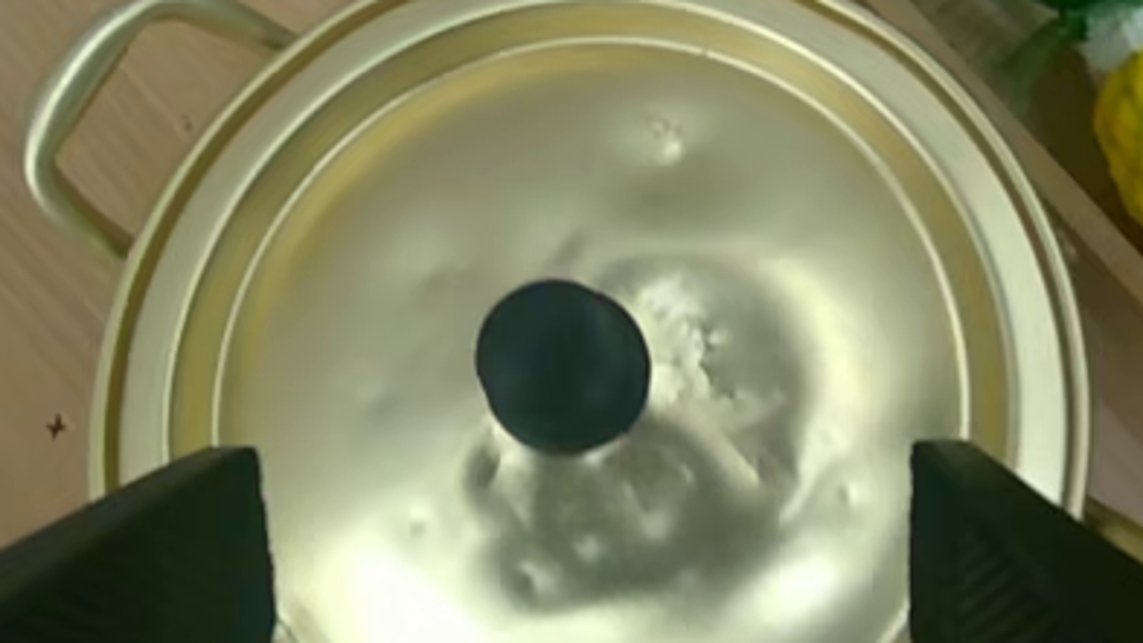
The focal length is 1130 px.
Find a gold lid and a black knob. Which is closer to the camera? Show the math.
Gold lid: pixel (775, 245), depth ≈ 20.2 cm
Black knob: pixel (562, 365), depth ≈ 16.9 cm
Comparison: 16.9 < 20.2
Closer: black knob
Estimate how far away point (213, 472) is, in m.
0.109
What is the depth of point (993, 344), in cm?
19.5
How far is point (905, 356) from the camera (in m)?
0.196
